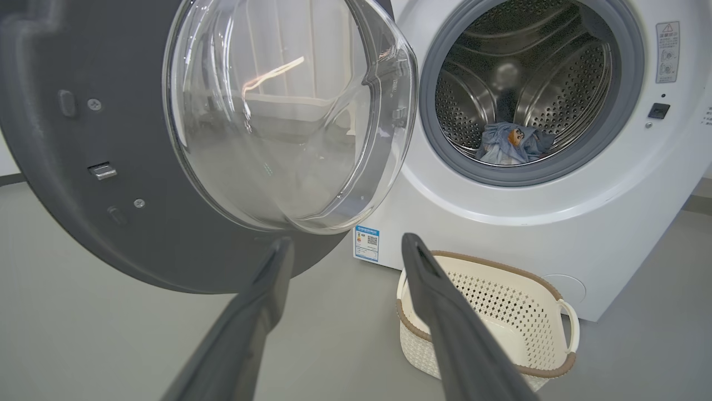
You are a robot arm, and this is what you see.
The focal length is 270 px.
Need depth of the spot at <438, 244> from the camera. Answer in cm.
60.1 cm
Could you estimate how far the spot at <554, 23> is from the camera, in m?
0.554 m
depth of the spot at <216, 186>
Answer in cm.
24.8 cm
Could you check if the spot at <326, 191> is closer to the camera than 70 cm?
Yes
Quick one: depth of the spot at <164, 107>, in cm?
20.0 cm
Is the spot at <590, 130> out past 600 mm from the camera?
No
